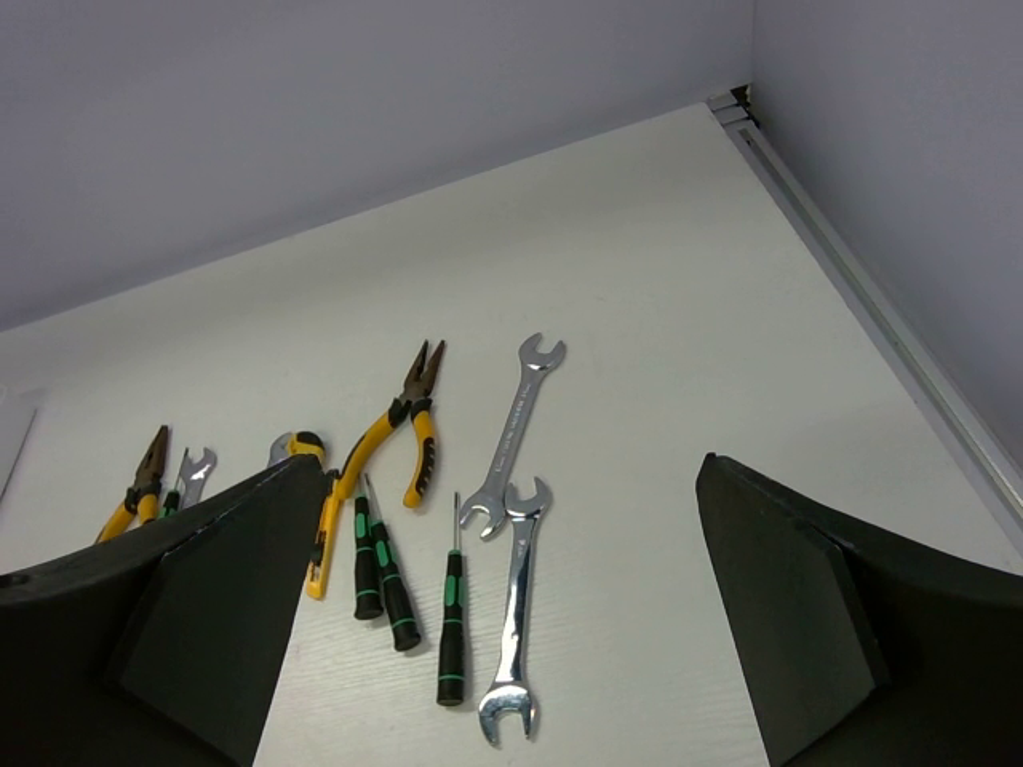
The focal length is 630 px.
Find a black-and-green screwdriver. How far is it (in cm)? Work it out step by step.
Location: (453, 635)
Endpoints: (449, 705), (459, 527)
Apparent size = √((459 − 449)² + (705 − 527)²) = 178 px
Actual size ≈ 11.7 cm
Depth = focal length × actual size ÷ apparent size = 630 × 11.7 ÷ 178 = 41.4 cm
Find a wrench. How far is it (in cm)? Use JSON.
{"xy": [488, 499], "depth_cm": 45.5}
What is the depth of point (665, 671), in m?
0.361
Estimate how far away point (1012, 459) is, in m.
0.398
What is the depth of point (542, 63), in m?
0.641
